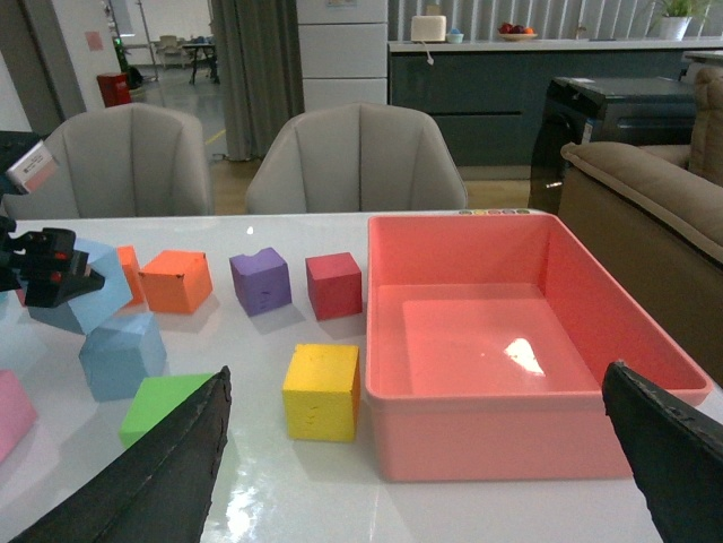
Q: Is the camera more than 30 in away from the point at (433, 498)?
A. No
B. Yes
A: A.
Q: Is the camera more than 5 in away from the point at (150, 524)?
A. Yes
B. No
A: B.
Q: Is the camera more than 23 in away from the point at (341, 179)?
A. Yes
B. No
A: A.
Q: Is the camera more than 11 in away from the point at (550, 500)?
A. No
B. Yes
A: B.
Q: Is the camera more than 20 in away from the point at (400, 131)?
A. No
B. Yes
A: B.
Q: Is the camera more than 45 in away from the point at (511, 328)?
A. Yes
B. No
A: B.
